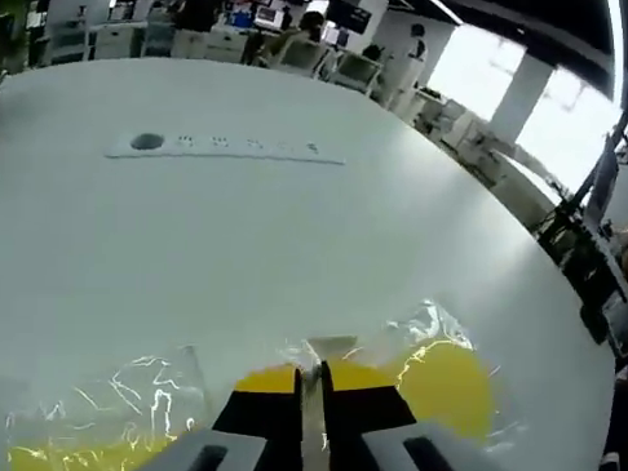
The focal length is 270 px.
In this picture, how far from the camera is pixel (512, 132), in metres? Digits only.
3.432

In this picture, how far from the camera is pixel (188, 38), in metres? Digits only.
1.776

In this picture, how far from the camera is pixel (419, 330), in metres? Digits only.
0.187

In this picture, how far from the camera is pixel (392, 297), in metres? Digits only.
0.205

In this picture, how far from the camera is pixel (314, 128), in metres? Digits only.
0.429

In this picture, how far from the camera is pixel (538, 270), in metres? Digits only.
0.358

